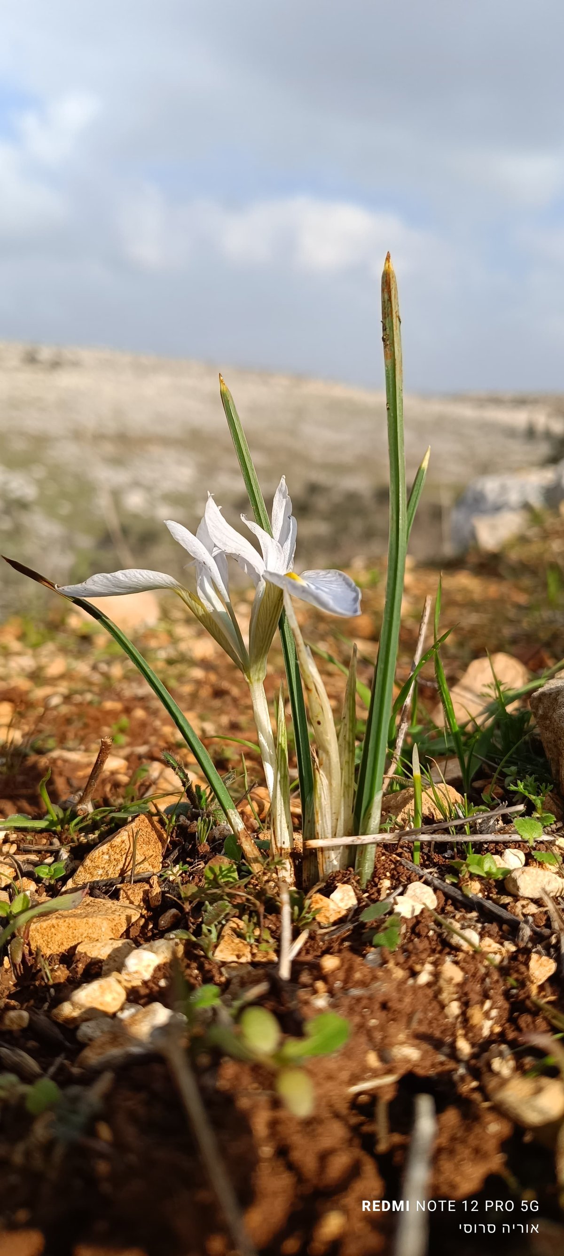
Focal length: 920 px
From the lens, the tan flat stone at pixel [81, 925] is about 0.21 m away.
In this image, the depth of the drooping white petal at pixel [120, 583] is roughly 0.19 m.
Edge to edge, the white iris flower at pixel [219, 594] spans 0.06 m.
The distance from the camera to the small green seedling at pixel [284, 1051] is 0.14 m.
